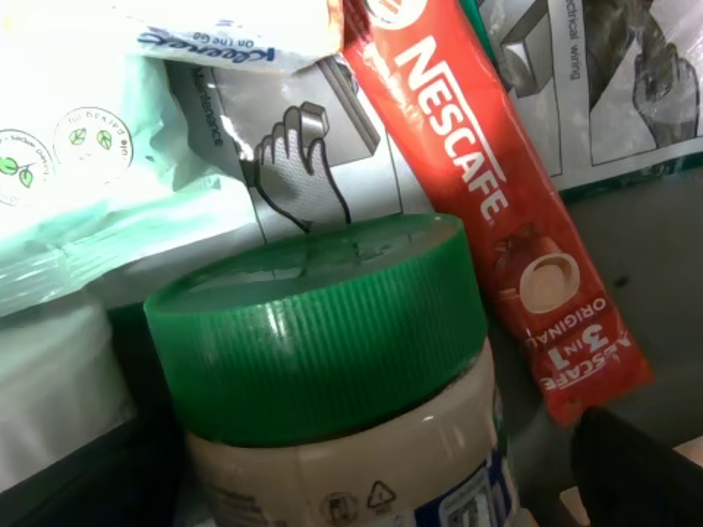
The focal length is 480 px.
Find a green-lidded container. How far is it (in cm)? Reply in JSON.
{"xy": [321, 330], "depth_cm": 7.0}
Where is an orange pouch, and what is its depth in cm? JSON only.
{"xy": [428, 79], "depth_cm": 11.1}
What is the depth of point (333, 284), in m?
0.07
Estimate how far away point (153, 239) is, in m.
0.10
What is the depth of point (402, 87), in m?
0.11
